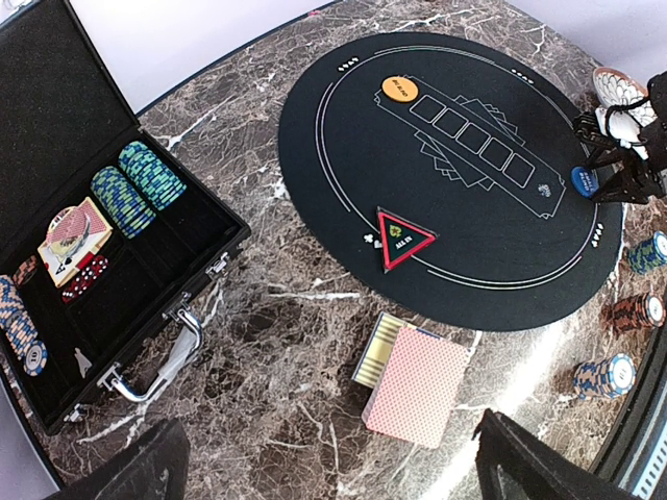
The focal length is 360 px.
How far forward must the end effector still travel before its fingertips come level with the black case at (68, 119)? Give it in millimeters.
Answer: Approximately 277 mm.
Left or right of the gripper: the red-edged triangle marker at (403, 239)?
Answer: Right, as far as I can tell.
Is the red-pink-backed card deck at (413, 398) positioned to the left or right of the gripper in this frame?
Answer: Confirmed: right.
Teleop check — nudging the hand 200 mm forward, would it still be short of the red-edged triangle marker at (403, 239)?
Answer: Yes
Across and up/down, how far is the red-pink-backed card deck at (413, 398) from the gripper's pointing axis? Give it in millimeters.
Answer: Aligning the claw with the red-pink-backed card deck at (413, 398) in gripper coordinates takes 68 mm to the right and 128 mm down.
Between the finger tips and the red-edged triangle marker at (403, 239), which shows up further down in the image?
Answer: The finger tips are further down in the image.
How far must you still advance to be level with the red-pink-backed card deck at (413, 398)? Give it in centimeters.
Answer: 13.2 cm or so.
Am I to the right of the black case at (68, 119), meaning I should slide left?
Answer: Yes
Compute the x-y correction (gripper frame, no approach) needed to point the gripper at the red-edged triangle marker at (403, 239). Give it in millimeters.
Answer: The gripper should go 75 mm to the right and 45 mm down.
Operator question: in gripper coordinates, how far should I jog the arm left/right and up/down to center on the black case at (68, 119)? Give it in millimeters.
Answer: The sideways and vertical offset from the gripper's axis to the black case at (68, 119) is 290 mm to the left and 96 mm up.
